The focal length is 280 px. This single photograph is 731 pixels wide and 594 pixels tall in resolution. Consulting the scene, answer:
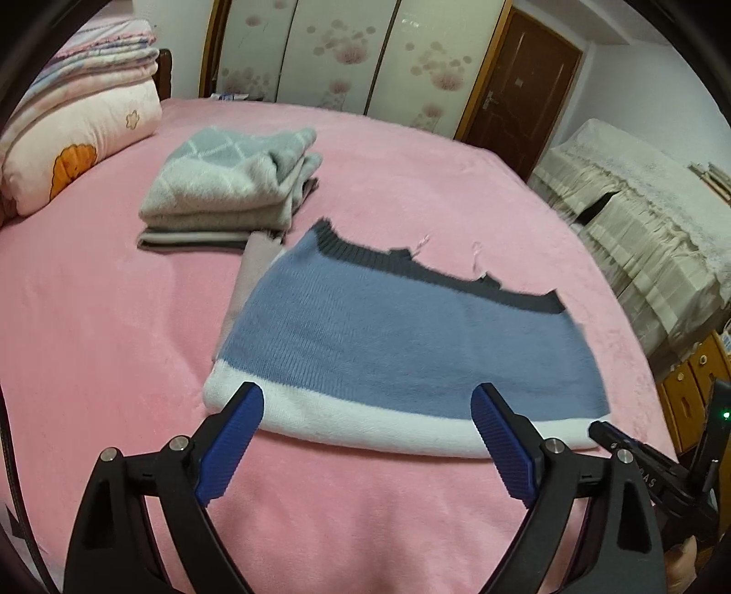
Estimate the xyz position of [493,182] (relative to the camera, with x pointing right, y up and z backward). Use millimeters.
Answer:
(449, 439, -825)

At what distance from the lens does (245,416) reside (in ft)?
0.30

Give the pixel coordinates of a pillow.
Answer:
(77,151)

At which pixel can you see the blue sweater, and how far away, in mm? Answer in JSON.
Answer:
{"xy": [402, 338], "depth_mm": 266}

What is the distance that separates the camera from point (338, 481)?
7.08 inches

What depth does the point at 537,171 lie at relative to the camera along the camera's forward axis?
1559 millimetres

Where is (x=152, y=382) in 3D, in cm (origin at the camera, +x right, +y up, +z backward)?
(-18.4, -6.4, -18.8)

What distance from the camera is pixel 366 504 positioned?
171mm

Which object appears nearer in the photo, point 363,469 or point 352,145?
point 363,469

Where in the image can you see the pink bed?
(114, 329)

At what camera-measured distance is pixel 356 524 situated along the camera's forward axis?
15.9 cm

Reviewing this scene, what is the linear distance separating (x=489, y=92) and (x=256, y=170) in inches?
110.35

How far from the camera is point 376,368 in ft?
0.76

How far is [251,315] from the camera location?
22.6cm

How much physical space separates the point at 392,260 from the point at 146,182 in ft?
1.72

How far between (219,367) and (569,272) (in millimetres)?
666

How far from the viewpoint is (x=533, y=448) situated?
0.06 metres

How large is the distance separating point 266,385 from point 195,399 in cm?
6.7

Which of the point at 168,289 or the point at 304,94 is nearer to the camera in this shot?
the point at 168,289

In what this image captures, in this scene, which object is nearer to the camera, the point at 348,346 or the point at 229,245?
the point at 348,346
